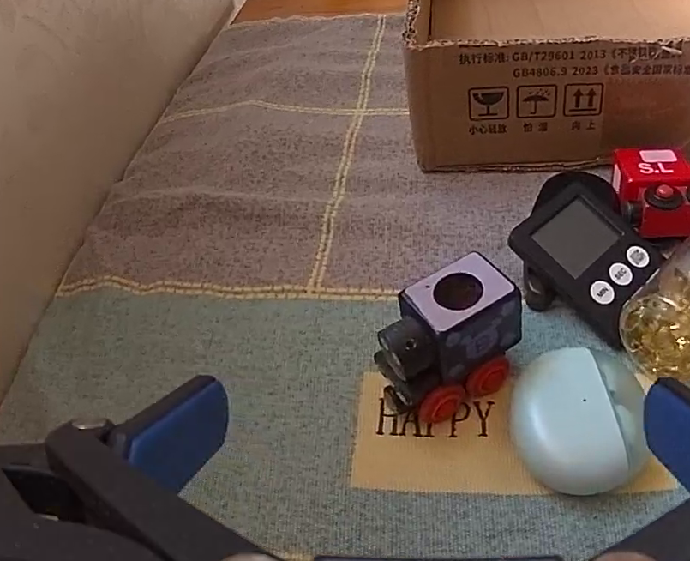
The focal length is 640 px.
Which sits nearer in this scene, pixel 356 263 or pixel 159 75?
pixel 356 263

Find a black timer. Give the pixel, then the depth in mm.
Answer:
[585,246], 265 mm

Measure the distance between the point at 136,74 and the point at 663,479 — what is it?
390 millimetres

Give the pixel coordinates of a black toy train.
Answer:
(458, 332)

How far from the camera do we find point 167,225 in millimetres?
339

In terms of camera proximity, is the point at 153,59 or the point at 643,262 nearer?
the point at 643,262

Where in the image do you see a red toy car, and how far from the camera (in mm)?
(666, 188), 265 mm

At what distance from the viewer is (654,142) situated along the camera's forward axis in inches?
12.17

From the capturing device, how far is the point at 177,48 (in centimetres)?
46.5

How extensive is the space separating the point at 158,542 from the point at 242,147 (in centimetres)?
32.0

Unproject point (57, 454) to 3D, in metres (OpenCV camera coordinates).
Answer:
(-0.044, 0.027, 0.088)

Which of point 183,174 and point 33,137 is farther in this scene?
point 183,174

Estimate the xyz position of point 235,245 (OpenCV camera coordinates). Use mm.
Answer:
(-57, -17, 326)

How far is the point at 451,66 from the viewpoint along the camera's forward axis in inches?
11.46

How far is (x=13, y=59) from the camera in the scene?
0.909 feet

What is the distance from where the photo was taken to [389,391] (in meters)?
0.239

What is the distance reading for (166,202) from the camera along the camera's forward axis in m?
0.342

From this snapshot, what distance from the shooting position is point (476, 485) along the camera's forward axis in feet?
0.720

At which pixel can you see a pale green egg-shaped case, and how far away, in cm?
[576,431], 20.3 cm

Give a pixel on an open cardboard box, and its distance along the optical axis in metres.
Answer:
[615, 83], 0.286 metres

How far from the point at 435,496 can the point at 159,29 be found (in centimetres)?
37.6

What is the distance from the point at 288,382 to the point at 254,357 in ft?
0.072
